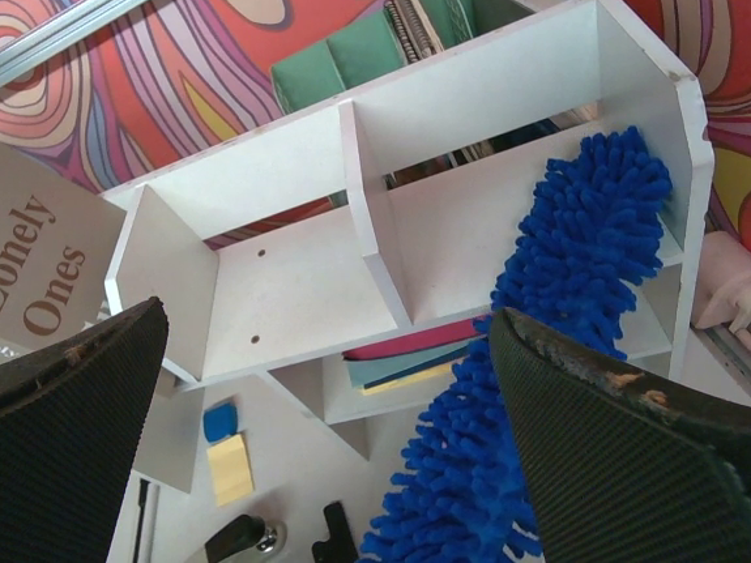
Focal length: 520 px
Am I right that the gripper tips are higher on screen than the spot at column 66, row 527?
Yep.
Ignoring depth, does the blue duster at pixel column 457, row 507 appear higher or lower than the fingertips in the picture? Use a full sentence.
The blue duster at pixel column 457, row 507 is lower in the picture.
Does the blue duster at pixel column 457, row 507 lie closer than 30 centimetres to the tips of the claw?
Yep.
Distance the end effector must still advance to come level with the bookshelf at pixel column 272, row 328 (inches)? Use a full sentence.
In the gripper's forward direction, the gap from the tips to the bookshelf at pixel column 272, row 328 measures 5.8 inches.
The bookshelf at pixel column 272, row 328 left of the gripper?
Yep.
